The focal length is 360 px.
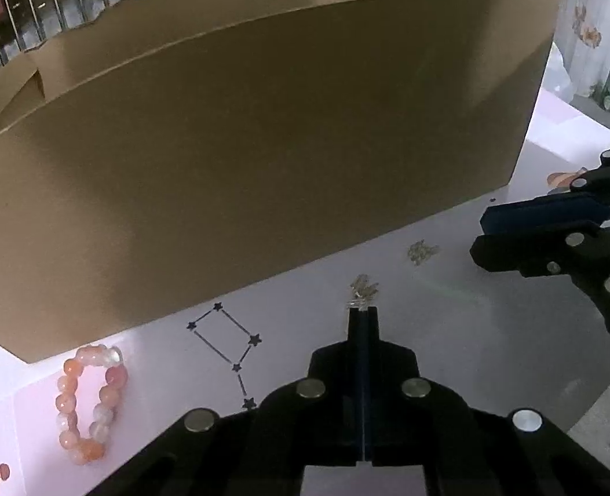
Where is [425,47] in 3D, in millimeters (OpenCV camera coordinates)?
(35, -61, 91)

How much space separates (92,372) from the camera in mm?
141

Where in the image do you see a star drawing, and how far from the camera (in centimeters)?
(227, 344), 14.3 centimeters

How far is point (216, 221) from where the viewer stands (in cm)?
12.1

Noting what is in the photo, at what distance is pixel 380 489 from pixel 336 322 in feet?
0.23

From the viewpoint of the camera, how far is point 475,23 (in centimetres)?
8.7

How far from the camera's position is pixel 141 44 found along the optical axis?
0.23m

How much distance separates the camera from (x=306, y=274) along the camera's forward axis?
0.16 meters

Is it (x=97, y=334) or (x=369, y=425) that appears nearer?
(x=369, y=425)

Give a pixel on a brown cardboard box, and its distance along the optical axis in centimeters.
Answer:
[245, 141], 10.1 centimeters

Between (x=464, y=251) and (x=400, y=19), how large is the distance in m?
0.11

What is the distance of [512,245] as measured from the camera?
0.371 ft

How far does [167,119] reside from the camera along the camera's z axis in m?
0.09

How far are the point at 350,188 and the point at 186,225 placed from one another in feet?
0.20

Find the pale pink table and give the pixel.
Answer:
(424, 353)

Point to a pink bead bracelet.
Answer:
(88, 402)

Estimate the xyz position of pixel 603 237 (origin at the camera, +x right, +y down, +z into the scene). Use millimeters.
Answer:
(91, -2, 82)

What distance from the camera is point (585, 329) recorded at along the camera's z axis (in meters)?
0.12

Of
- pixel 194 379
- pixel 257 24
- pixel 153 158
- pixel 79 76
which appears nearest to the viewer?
pixel 257 24

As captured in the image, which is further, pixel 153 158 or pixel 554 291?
pixel 554 291

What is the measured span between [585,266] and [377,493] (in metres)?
0.10
